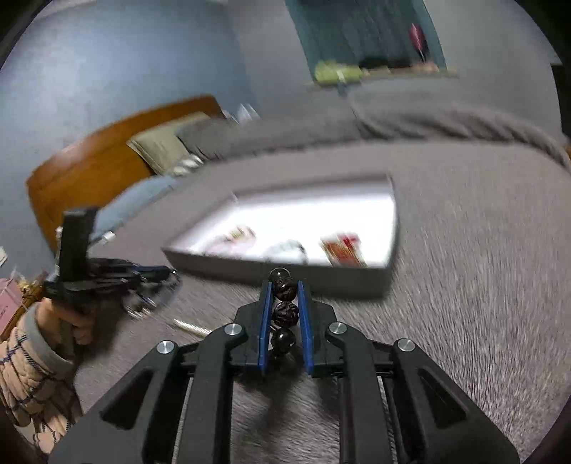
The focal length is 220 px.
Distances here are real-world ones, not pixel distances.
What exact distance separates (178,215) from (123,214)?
48.9cm

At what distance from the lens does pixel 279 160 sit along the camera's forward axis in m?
0.696

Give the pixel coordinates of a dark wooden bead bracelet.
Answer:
(284, 312)

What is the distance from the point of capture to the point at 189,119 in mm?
1388

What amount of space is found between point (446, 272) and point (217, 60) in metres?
2.614

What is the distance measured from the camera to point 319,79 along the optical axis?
71.82 inches

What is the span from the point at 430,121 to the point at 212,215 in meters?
0.648

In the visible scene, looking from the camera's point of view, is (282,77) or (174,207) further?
(282,77)

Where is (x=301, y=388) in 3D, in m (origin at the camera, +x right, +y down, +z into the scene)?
(0.012, 0.097, 0.112)

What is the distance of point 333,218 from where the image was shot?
28.1 cm

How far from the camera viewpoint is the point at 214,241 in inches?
13.15

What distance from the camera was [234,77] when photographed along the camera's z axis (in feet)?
6.442

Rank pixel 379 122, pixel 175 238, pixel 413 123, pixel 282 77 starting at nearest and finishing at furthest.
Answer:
pixel 175 238
pixel 413 123
pixel 379 122
pixel 282 77

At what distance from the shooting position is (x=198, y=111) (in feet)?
5.165

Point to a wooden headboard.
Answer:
(89, 164)

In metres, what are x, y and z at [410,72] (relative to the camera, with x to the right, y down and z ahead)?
(1.234, -1.558, 1.419)

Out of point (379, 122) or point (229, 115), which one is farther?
point (229, 115)

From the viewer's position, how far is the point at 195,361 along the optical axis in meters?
0.065

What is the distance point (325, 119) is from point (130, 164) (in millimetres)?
1235
